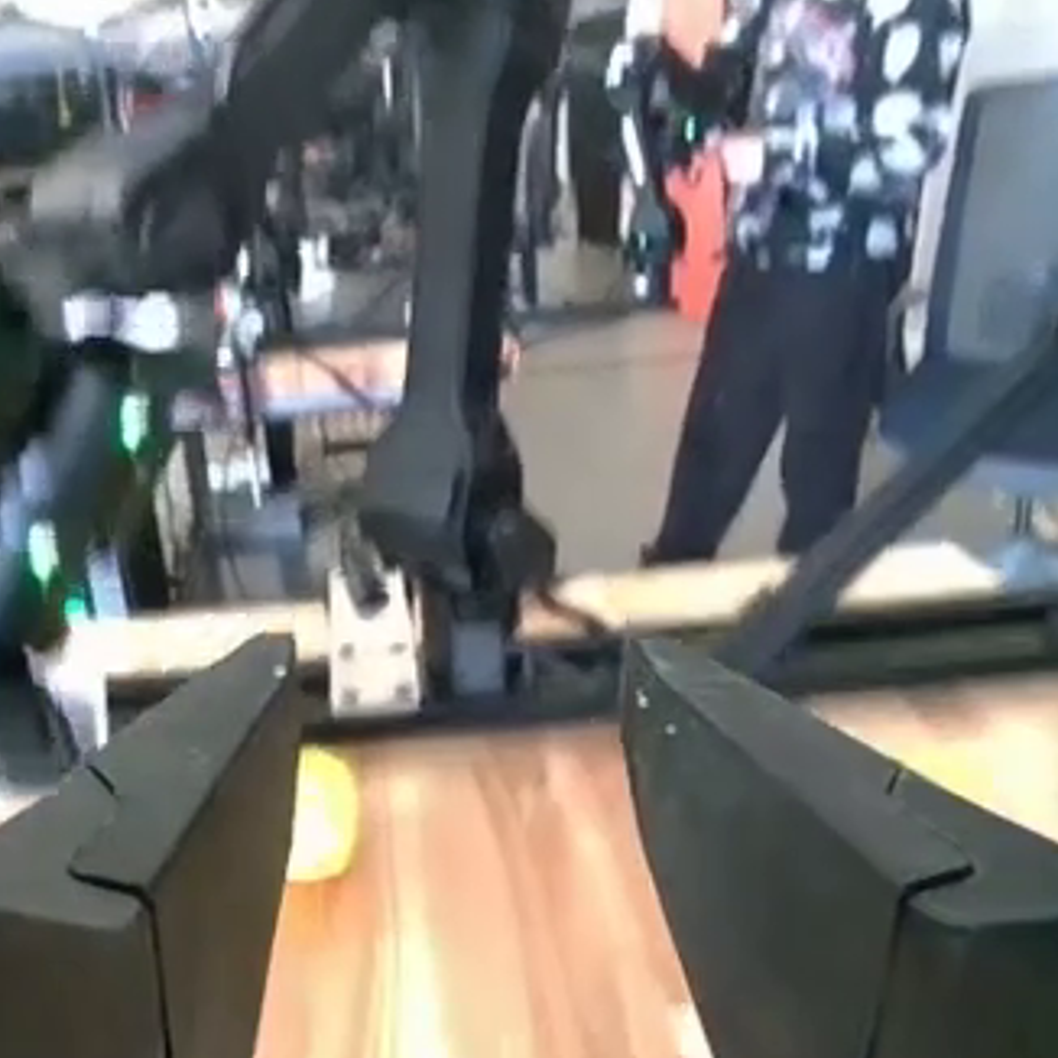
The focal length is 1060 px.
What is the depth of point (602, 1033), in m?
0.387
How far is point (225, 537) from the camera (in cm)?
261.2
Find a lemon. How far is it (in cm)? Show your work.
Position in the image: (322, 822)
Edge pixels: (320, 880), (333, 754)
Span in the image = √((333 − 320)² + (880 − 754)²) = 127 px
Real span ≈ 5.6 cm
Distance = focal length × real span ÷ span in the image = 1060 × 5.6 ÷ 127 = 46.7 cm
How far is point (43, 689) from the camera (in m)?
0.381
